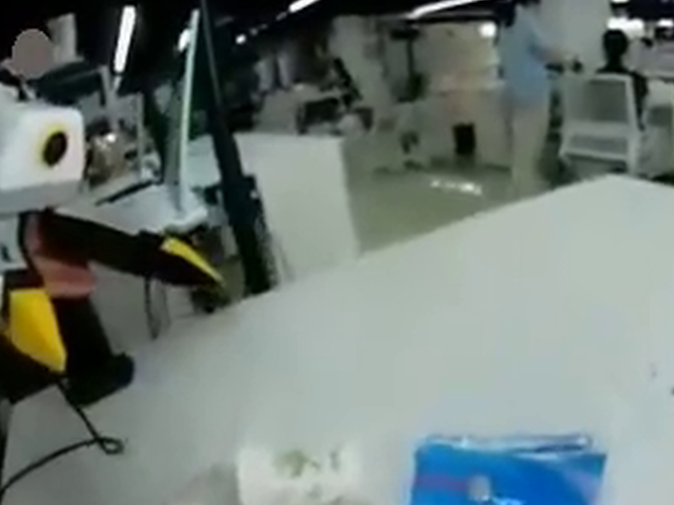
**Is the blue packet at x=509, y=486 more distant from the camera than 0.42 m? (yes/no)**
No.

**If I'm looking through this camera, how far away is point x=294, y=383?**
Point x=294, y=383 sits about 0.49 m away.

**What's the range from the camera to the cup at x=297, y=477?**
0.30 m or so.

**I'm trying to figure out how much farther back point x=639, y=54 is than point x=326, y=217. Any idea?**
It's 0.57 m deeper.

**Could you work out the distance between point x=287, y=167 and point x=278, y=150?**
Roughly 0.25 m.

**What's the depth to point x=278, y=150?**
About 2.28 m from the camera.

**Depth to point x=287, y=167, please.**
Around 2.08 m.

